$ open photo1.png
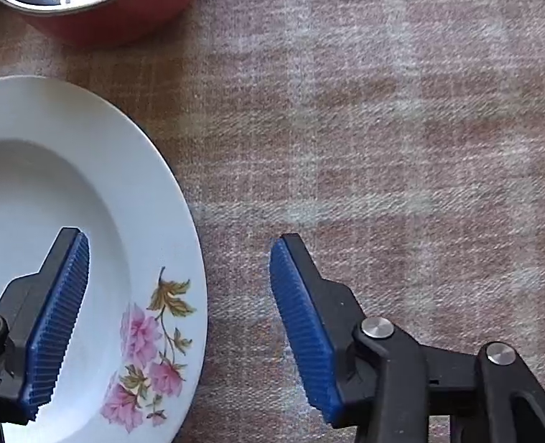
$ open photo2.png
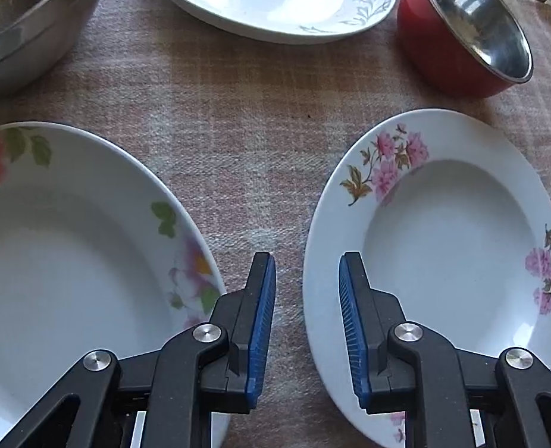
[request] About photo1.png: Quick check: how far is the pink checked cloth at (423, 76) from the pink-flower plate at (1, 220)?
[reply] Roughly 20.5 centimeters in a straight line.
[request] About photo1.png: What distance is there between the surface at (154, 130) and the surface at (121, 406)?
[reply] About 12.0 centimeters.
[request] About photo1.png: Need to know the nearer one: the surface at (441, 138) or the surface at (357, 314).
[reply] The surface at (357, 314) is nearer.
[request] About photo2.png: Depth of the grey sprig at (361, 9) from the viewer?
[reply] Around 21.3 centimeters.
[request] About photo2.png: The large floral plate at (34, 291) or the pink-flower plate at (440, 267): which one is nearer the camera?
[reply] The large floral plate is in front.
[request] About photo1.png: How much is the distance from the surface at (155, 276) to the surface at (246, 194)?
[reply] Around 5.3 centimeters, point to point.
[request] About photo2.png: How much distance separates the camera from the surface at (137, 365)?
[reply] Depth: 7.9 centimeters.
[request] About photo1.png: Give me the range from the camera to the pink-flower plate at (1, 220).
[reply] Approximately 17.8 centimeters.
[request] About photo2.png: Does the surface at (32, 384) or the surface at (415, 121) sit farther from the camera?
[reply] The surface at (415, 121) lies farther out.
